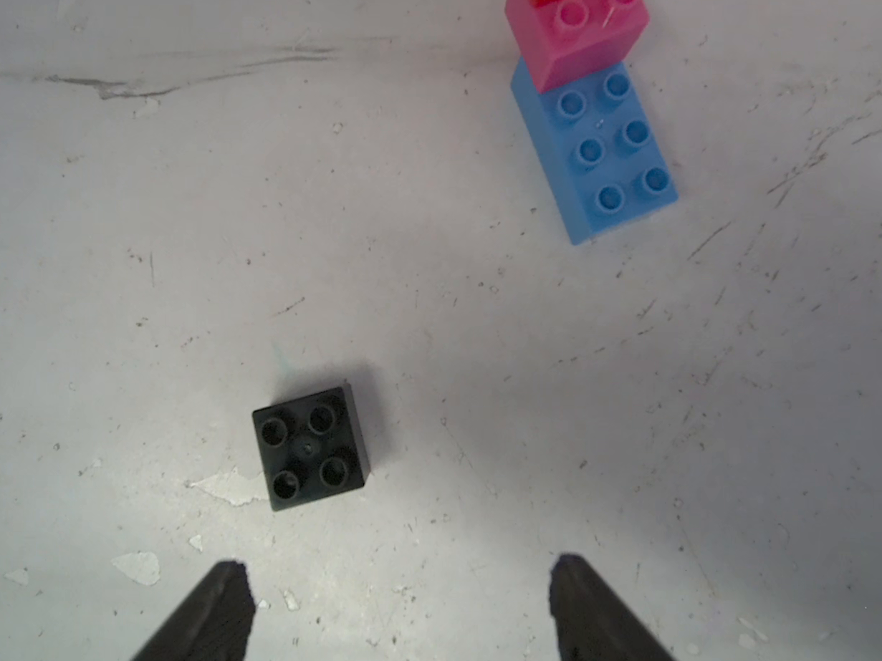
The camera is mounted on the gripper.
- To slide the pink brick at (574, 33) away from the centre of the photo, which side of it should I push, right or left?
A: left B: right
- A
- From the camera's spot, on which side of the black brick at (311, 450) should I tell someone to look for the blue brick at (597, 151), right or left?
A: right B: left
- A
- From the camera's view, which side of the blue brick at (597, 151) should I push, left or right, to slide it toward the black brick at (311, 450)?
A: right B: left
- A
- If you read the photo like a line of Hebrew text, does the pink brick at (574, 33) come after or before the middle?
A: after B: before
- B
